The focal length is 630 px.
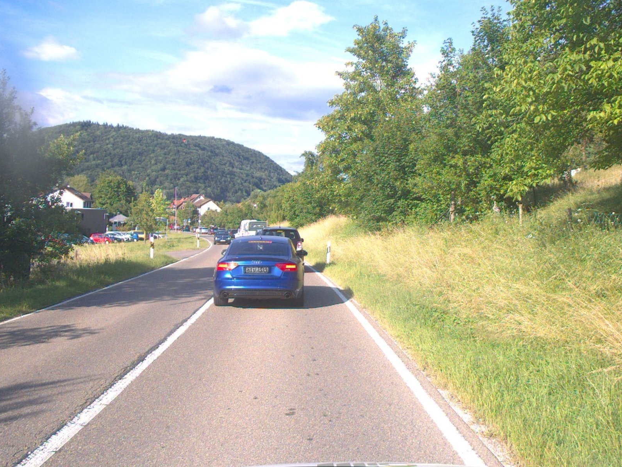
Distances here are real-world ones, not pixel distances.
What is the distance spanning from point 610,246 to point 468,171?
12.0m

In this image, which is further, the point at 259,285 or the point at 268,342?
the point at 259,285

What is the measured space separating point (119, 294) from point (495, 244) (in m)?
10.4

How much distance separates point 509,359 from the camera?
6714 millimetres

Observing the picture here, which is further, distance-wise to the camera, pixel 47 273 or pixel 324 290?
pixel 47 273

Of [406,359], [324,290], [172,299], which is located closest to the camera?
[406,359]

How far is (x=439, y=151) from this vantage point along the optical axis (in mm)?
22936

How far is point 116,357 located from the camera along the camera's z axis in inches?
300

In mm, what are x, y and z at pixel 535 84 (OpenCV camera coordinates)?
(4613, -2924, 12729)

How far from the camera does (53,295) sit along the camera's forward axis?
13.6 metres

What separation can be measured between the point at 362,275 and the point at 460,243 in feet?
11.8

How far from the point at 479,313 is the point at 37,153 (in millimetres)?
12090

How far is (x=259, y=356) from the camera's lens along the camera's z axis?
7.73 meters

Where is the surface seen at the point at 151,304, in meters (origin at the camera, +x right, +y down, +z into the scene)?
(-3.28, 1.38, 13.03)

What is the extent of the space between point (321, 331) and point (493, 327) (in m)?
2.60

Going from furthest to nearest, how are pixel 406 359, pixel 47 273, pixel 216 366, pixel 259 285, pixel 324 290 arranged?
pixel 47 273 → pixel 324 290 → pixel 259 285 → pixel 406 359 → pixel 216 366

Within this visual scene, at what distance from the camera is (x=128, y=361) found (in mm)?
7519

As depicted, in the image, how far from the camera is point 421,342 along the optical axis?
813 cm

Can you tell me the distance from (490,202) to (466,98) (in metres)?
4.75

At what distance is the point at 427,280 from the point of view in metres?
12.5

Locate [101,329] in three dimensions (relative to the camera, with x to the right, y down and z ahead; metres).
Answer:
(-3.19, 1.40, 9.72)

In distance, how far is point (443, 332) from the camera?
9.30 m

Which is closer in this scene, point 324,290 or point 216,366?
point 216,366
